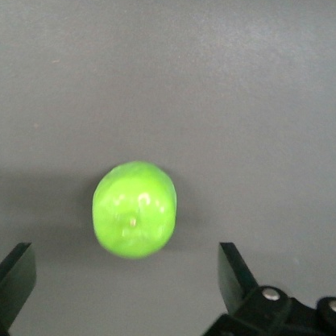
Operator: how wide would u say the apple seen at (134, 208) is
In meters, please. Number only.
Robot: 0.067
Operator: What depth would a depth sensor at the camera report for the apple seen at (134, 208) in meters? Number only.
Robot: 0.230
